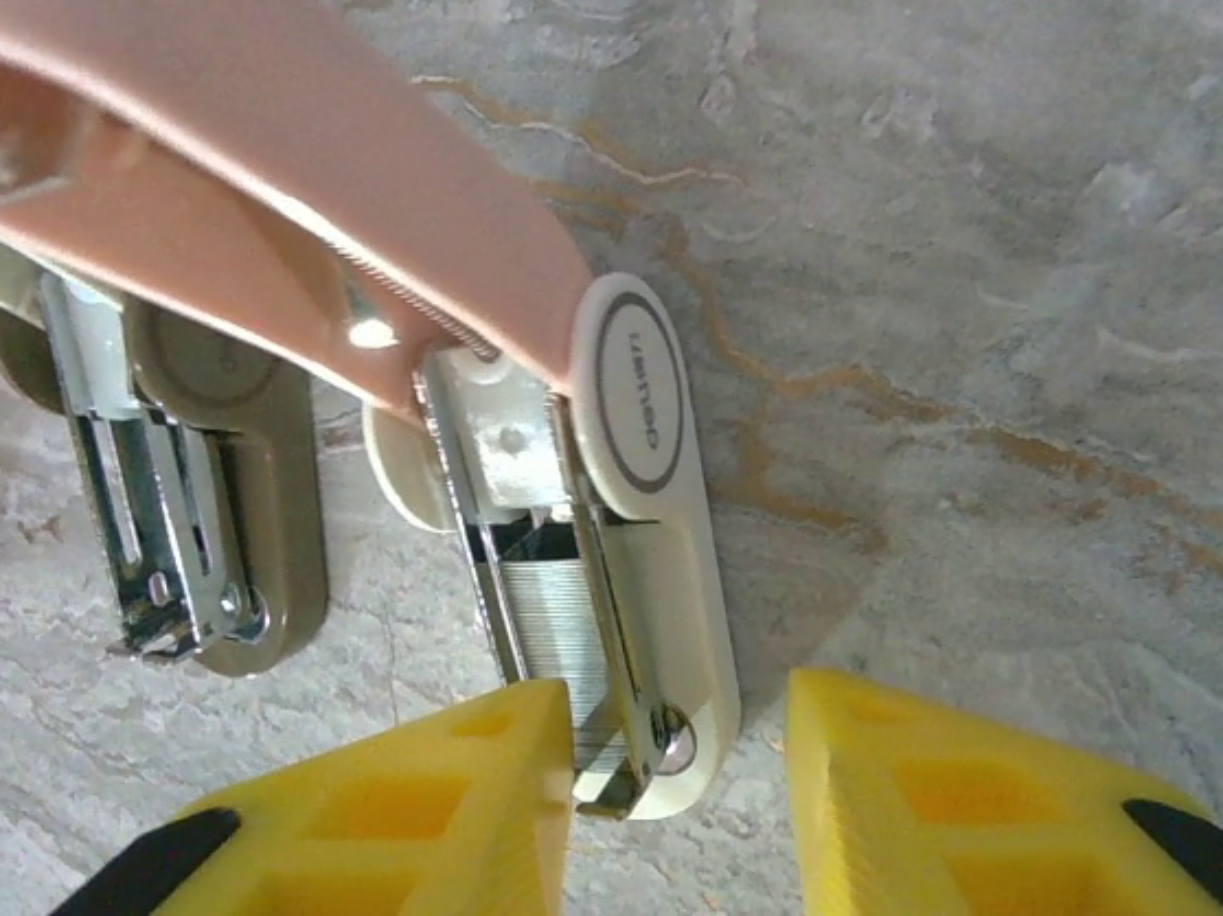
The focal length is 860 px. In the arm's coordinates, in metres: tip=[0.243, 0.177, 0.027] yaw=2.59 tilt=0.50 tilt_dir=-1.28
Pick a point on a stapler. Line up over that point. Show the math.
Stapler: at (172, 95)
Going straight down, the gripper lands at: (692, 697)
Gap right in the image ≈ -0.009 m
Gap up in the image ≈ 0.057 m
Image right, in the arm's axes = (cos(yaw), sin(yaw)) = (cos(2.59), sin(2.59)) = (-0.852, 0.524)
Image up, in the arm's axes = (-sin(yaw), cos(yaw)) = (-0.524, -0.852)
Move = gap right * image right + gap up * image up = -0.009 * (-0.852, 0.524) + 0.057 * (-0.524, -0.852) = (-0.022, -0.053) m
Target = tip + move = (0.243, 0.177) + (-0.022, -0.053) = (0.221, 0.124) m
Length of the move = sqrt((-0.022)^2 + (-0.053)^2) = 0.057 m
Lined up already (within 0.02 m)? 0.057 >= 0.02, so no
